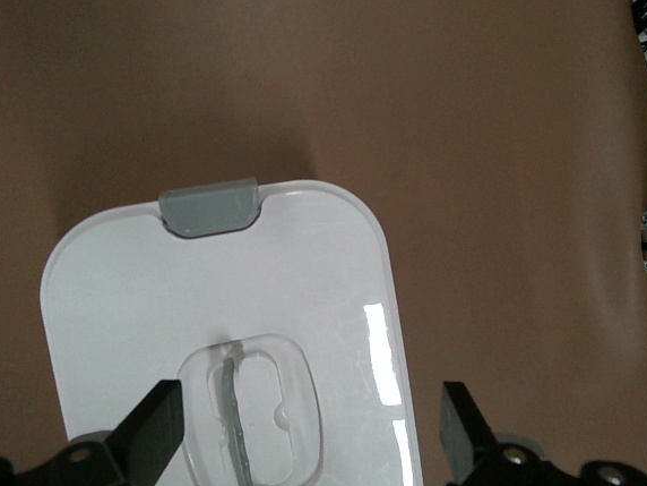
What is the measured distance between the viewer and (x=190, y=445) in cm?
31.3

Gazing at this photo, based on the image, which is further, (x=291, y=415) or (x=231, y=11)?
(x=231, y=11)

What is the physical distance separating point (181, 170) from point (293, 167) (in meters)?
0.111

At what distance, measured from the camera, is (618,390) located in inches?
21.35

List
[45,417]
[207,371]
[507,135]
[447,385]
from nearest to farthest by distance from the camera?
[447,385]
[207,371]
[45,417]
[507,135]

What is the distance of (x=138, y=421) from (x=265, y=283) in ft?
0.603

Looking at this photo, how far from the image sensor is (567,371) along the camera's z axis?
52.8 cm

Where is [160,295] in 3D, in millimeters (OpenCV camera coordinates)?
(-109, 35, 296)

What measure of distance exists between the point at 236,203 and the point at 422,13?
13.02 inches

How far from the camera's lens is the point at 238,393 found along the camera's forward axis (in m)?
0.314

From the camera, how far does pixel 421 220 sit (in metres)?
0.484

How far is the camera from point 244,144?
0.447 meters

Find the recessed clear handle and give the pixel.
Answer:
(251, 433)

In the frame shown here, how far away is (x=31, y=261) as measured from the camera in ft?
1.376

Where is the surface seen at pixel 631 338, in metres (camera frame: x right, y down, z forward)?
(0.393, 0.121, 0.541)

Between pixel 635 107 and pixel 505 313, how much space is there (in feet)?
0.999

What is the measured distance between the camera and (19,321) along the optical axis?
16.56 inches

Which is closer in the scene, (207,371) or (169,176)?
(207,371)
